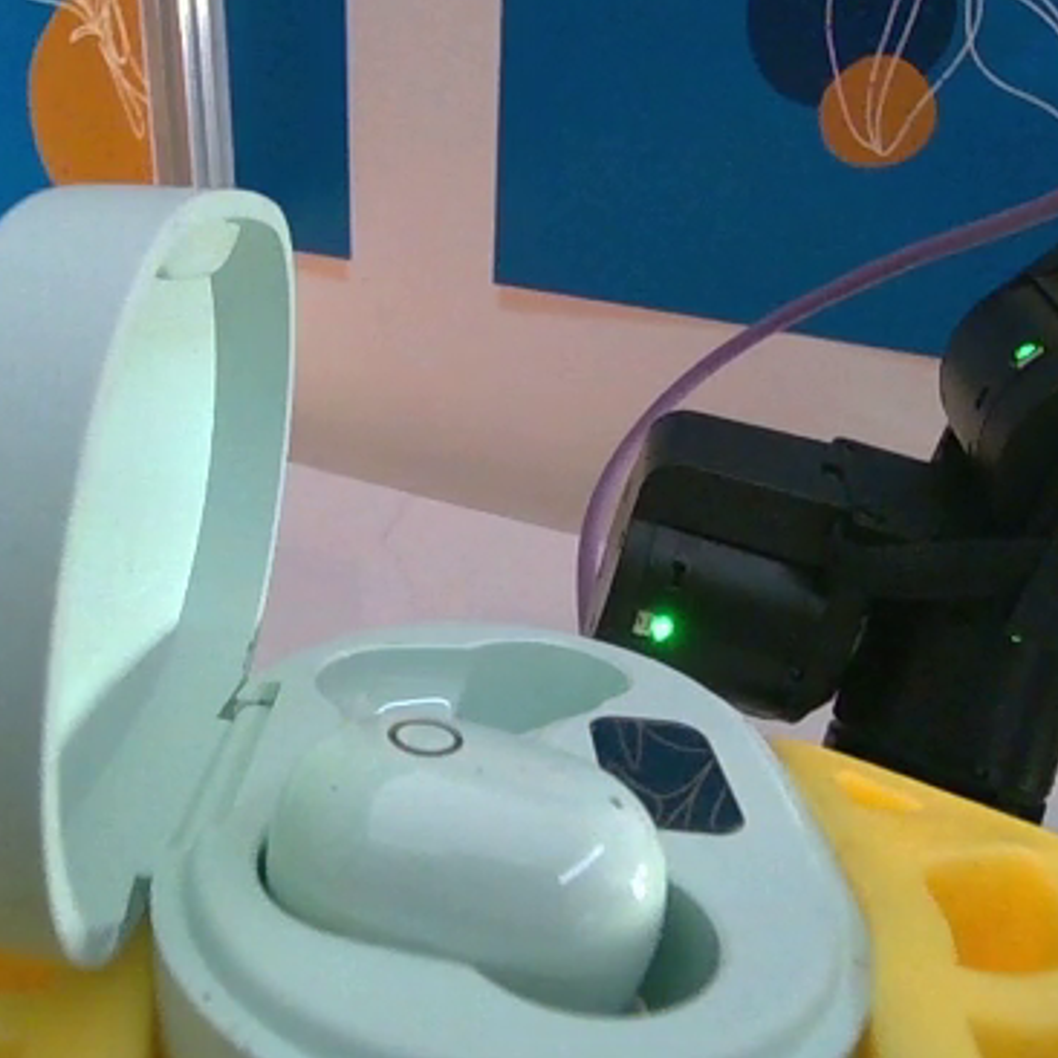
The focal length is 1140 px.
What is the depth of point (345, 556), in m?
0.676
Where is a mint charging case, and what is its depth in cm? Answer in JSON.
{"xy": [229, 987], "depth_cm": 5.6}
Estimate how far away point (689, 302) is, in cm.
70.3
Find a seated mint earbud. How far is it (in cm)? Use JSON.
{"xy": [466, 862], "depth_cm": 6.1}
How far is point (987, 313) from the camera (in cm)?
29.0
